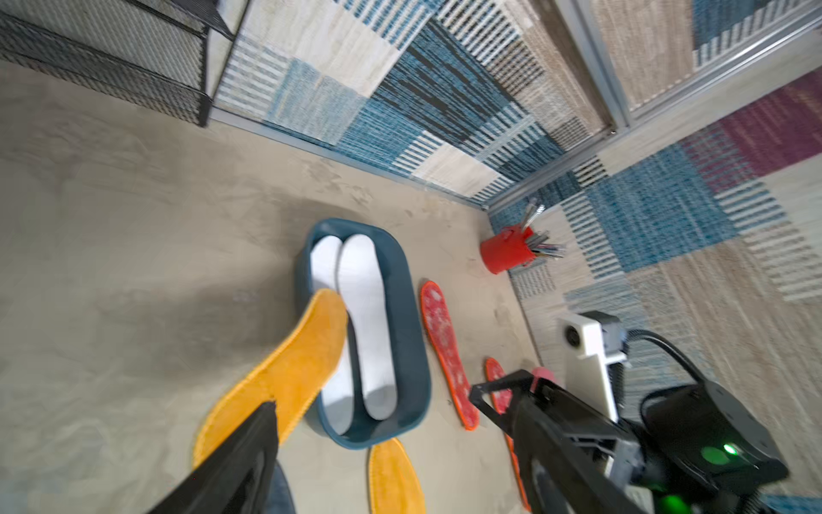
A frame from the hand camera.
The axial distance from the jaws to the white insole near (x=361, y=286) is 27.2 cm.
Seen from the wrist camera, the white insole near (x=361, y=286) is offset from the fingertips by 5.1 cm left.
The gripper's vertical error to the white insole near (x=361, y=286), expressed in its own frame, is 13.5 cm down.
